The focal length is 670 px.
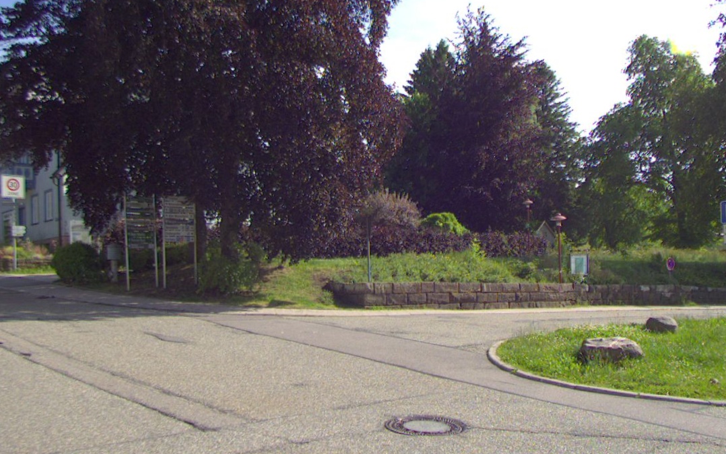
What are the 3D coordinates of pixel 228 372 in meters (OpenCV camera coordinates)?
(-1.74, 1.82, 8.59)

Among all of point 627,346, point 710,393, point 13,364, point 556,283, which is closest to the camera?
point 710,393

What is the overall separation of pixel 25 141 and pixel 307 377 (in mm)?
18722

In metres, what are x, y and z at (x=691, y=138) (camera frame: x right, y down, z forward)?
(21.40, -5.53, 43.72)

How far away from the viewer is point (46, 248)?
30.9 metres

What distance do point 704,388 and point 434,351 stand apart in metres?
4.08

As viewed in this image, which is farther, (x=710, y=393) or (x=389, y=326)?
(x=389, y=326)

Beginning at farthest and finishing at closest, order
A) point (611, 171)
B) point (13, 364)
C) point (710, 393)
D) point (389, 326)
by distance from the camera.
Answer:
point (611, 171) → point (389, 326) → point (13, 364) → point (710, 393)

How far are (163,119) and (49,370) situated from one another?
32.5 ft

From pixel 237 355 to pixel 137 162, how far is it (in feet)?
38.5

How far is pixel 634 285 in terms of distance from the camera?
30427mm

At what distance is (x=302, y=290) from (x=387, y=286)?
2682 millimetres

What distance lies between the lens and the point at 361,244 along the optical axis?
3750cm

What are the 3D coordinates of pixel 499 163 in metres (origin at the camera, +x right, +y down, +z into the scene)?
(13.57, -6.06, 66.86)

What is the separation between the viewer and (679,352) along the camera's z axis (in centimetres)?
999

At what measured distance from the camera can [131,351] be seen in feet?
33.3

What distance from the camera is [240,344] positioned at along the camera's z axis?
1109 centimetres

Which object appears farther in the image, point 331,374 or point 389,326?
point 389,326

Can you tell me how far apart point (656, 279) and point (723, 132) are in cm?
1220

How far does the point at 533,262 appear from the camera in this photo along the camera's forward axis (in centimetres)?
2825

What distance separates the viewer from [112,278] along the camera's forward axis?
66.5 feet

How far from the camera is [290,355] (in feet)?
32.9

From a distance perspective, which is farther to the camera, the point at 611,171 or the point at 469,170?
the point at 611,171
